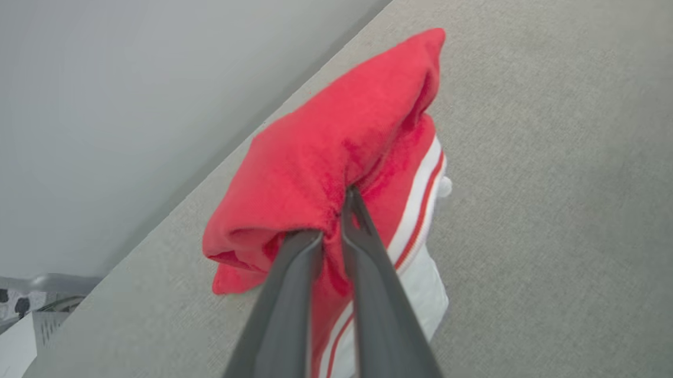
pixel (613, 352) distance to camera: 23.5 centimetres
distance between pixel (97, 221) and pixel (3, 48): 33.1 centimetres
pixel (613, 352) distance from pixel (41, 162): 67.9 centimetres
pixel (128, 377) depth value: 27.3 centimetres
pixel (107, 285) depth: 32.3 centimetres
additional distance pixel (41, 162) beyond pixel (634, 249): 12.1 centimetres
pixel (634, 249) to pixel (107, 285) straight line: 53.4 centimetres
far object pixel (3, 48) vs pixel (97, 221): pixel (97, 221)
